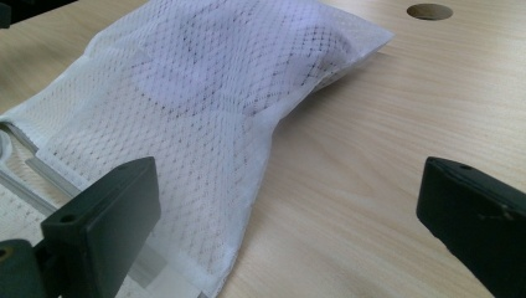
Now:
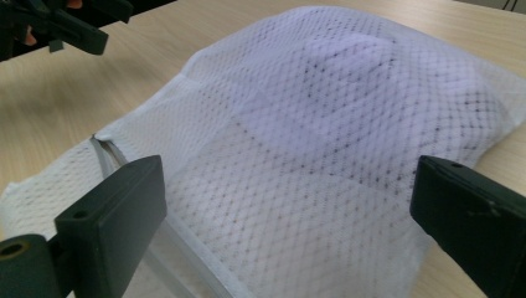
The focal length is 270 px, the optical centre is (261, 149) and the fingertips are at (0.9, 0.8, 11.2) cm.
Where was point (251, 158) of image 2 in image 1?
[134, 107]
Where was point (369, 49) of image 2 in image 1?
[228, 1]
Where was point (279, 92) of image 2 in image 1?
[158, 49]
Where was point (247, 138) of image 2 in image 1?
[132, 93]
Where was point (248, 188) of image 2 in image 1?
[132, 131]
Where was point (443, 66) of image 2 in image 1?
[292, 10]
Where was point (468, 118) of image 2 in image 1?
[305, 45]
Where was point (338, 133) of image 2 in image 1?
[206, 74]
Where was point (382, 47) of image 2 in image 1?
[244, 2]
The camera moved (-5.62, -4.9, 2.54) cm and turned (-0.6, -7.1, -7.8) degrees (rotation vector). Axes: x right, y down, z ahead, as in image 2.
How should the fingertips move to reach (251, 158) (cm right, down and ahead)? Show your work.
In image 1: (134, 107)
Lens distortion: small
With the camera's turn undone = (134, 107) rotated by (0.6, 7.1, 7.8) degrees = (179, 92)
Disparity in x = 179 - 251 = -72 px
Pixels from centre = 179 - 261 = -82 px
Depth = (focal length * move right - pixels from centre * move ahead) / disparity = (270 * (-5.62) - (-82) * 2.54) / (-72) = (-1517.4 - (-208.28)) / (-72) = -1309.12 / (-72) = 18.2 cm
Right of the camera = (x - centre x) * depth / focal length = (251 - 261) * 18.2 / 270 = -0.7 cm
Down from the camera = (y - centre y) * depth / focal length = (158 - 149) * 18.2 / 270 = 0.6 cm
Offset = (right, down, depth) - fingertips = (-0.7, 0.6, 18.2) - (0.9, 0.8, 11.2) = (-1.6, -0.2, 7.0) cm
Is that point where the fingertips would close? no
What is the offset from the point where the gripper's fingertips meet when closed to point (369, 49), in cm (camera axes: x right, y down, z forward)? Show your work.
In image 1: (228, 1)
Lens distortion: small
With the camera's turn undone = (228, 1) rotated by (0.6, 7.1, 7.8) degrees = (282, -3)
Disparity in x = 282 - 369 = -87 px
Pixels from centre = 282 - 261 = 21 px
Depth = (focal length * move right - pixels from centre * move ahead) / disparity = (270 * (-5.62) - 21 * 2.54) / (-87) = (-1517.4 - 53.34) / (-87) = -1570.74 / (-87) = 18.1 cm
Right of the camera = (x - centre x) * depth / focal length = (369 - 261) * 18.1 / 270 = 7.2 cm
Down from the camera = (y - centre y) * depth / focal length = (49 - 149) * 18.1 / 270 = -6.7 cm
Offset = (right, down, depth) - fingertips = (7.2, -6.7, 18.1) - (0.9, 0.8, 11.2) = (6.3, -7.5, 6.9) cm
Is that point where the fingertips would close? no
